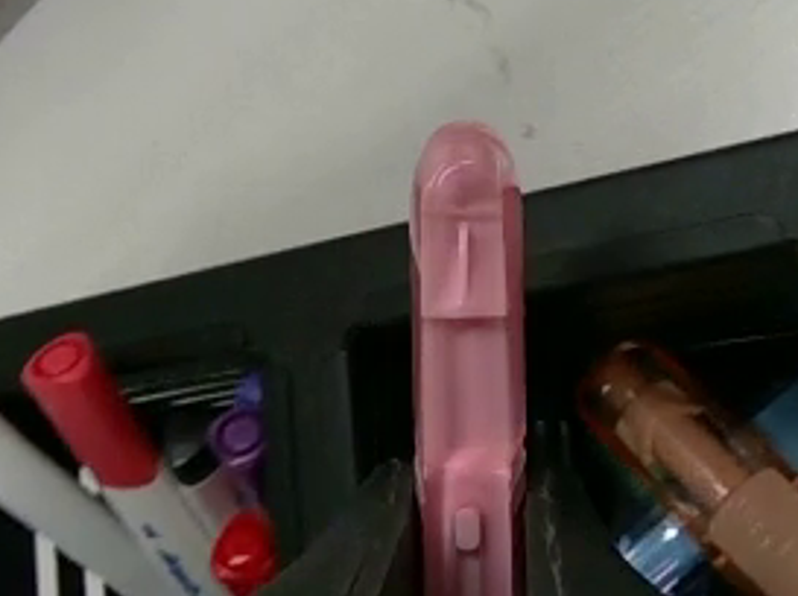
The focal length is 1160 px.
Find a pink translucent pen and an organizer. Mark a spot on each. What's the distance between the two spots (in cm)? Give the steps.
Pink translucent pen: at (466, 197), depth ~ 13.7 cm
Organizer: at (764, 261), depth ~ 16.6 cm
Gap across the image ~ 4.2 cm
Depth gap = 16.6 - 13.7 = 2.9 cm
Straight-line distance = sqrt(gap across the image**2 + depth gap**2) = sqrt(4.2**2 + 2.9**2) = 5.1 cm
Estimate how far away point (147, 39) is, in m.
0.394
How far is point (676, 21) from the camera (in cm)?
31.0
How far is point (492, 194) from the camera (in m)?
0.137
